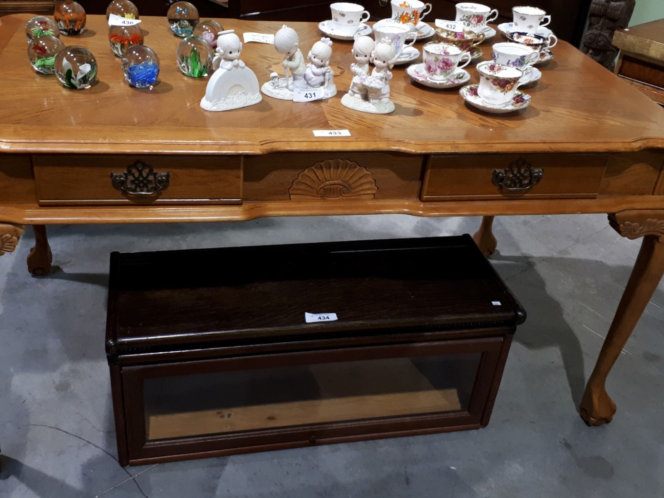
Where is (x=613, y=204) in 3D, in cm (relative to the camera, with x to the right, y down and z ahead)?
(58, -9, 144)

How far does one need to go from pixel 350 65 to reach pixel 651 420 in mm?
1207

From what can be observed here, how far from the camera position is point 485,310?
1.53m

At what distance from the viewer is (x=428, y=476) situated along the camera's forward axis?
162 cm

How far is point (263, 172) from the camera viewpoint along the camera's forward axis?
1274mm

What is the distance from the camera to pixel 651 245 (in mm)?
1539

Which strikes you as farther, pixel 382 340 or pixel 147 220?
pixel 382 340

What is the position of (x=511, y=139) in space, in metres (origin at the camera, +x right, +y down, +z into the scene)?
(0.35, -0.21, 1.33)

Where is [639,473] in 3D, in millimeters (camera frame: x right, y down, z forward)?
(739, 540, 1678)

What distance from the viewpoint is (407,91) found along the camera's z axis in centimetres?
151

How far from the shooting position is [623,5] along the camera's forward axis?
252 cm

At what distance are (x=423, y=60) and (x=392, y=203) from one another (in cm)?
45

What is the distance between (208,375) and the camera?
1.68 meters

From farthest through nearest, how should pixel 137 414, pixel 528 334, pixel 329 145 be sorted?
pixel 528 334 → pixel 137 414 → pixel 329 145

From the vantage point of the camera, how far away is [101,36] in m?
1.71

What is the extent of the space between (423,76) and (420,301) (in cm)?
50

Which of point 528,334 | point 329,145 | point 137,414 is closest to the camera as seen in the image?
point 329,145

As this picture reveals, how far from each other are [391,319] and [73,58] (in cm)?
85

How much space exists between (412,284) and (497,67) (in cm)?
52

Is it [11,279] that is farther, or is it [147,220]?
[11,279]

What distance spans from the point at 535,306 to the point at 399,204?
40.9 inches

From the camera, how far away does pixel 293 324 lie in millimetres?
1435
